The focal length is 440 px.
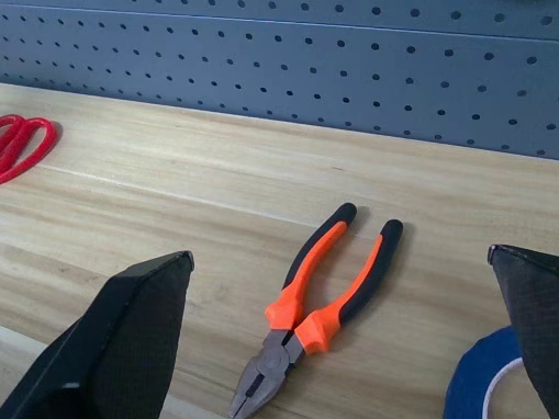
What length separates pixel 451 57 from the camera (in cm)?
28.1

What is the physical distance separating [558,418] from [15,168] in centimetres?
43.8

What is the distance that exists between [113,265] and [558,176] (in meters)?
0.33

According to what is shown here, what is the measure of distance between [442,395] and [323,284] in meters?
0.09

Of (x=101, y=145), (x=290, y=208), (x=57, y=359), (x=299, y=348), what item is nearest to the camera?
(x=57, y=359)

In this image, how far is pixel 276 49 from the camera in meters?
0.33

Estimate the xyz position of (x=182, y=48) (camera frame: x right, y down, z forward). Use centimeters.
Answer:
(-8.0, -13.3, 36.7)

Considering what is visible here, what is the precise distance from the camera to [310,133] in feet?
1.20

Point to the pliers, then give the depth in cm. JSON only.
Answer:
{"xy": [321, 332], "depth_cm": 23.3}

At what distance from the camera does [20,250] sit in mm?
344

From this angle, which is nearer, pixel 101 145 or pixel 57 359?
pixel 57 359

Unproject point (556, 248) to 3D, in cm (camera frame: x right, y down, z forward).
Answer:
(17.6, 2.5, 26.3)

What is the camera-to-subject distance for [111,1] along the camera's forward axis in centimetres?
35.9

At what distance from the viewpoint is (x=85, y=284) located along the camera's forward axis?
0.31 metres

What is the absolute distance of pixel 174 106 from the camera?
42.3cm

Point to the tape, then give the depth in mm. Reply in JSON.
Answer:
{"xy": [482, 412], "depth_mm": 202}

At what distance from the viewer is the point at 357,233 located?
294 mm

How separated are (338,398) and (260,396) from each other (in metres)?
0.04
